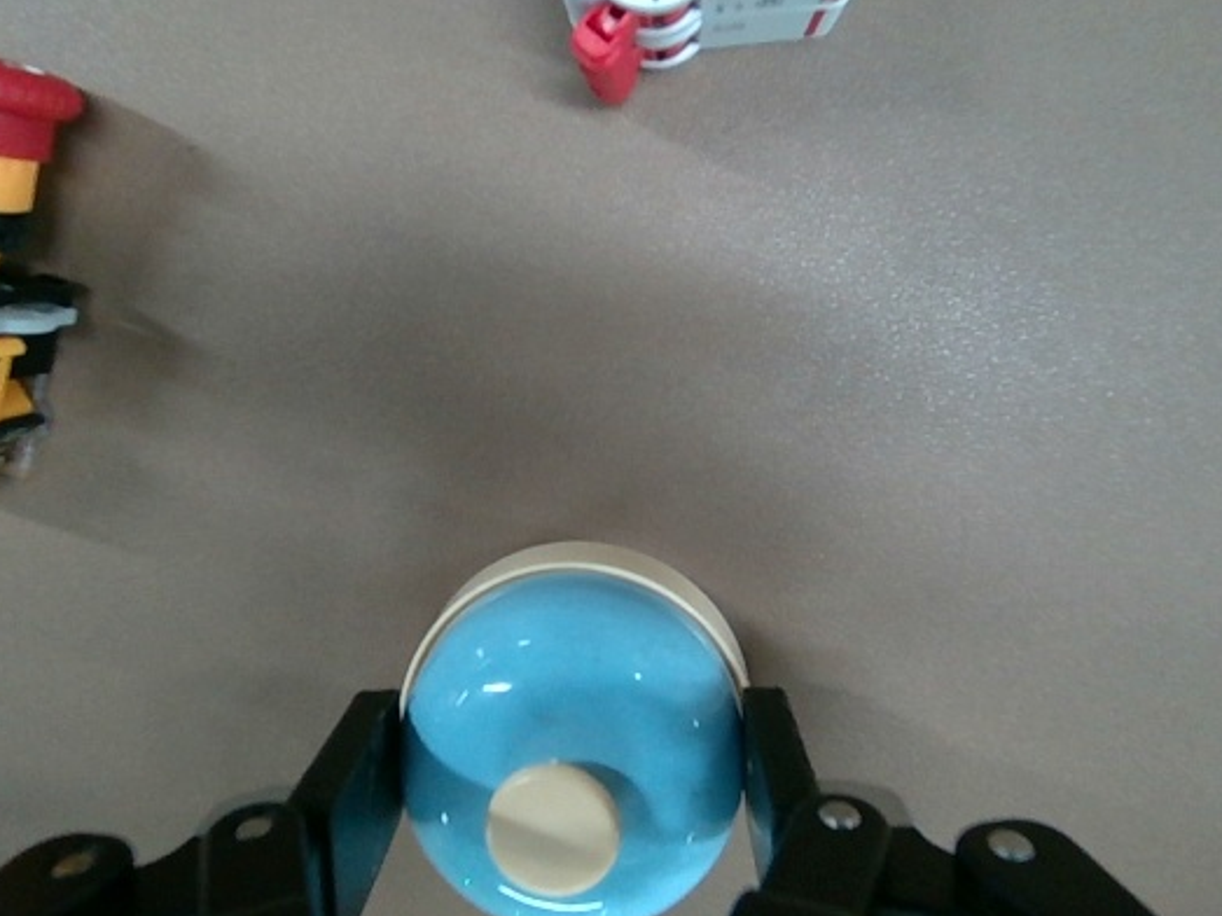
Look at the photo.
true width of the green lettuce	Not in frame
